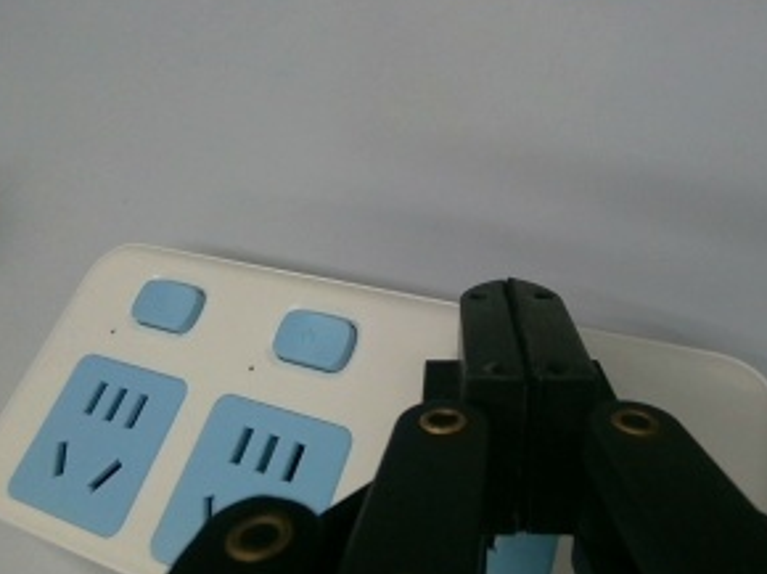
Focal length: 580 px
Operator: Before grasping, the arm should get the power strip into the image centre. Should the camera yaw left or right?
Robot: left
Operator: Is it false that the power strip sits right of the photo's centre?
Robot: yes
